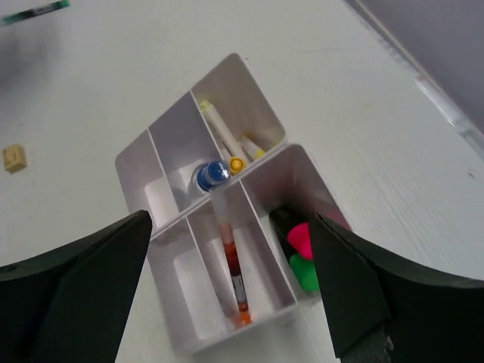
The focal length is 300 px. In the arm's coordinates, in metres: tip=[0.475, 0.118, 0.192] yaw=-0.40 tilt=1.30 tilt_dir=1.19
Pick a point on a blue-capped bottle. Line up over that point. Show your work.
Blue-capped bottle: pixel (210, 174)
Spot straight below the gripper: (250, 267)
Gap right in the picture ≈ -0.021 m
Gap up in the picture ≈ 0.047 m
Picture right, in the arm's axes = (cos(yaw), sin(yaw)) = (cos(-0.40), sin(-0.40)) = (0.921, -0.389)
Picture up, in the arm's axes = (-sin(yaw), cos(yaw)) = (0.389, 0.921)
Move = gap right × picture right + gap up × picture up = -0.021 × (0.921, -0.389) + 0.047 × (0.389, 0.921) = (-0.001, 0.051) m
Target = tip + move = (0.475, 0.118) + (-0.001, 0.051) = (0.474, 0.169) m
Length of the move = √((-0.001)² + 0.051²) = 0.051 m
Lined up to begin with (within 0.02 m)? 0.051 ≥ 0.02, so no
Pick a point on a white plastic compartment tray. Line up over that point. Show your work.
White plastic compartment tray: pixel (185, 260)
Spot straight below the gripper: (250, 267)
Gap right in the picture ≈ -0.069 m
Gap up in the picture ≈ 0.008 m
Picture right, in the arm's axes = (cos(yaw), sin(yaw)) = (cos(-0.40), sin(-0.40)) = (0.921, -0.389)
Picture up, in the arm's axes = (-sin(yaw), cos(yaw)) = (0.389, 0.921)
Move = gap right × picture right + gap up × picture up = -0.069 × (0.921, -0.389) + 0.008 × (0.389, 0.921) = (-0.060, 0.034) m
Target = tip + move = (0.475, 0.118) + (-0.060, 0.034) = (0.415, 0.152) m
Length of the move = √((-0.060)² + 0.034²) = 0.069 m
Lined up to begin with (within 0.02 m)? 0.069 ≥ 0.02, so no
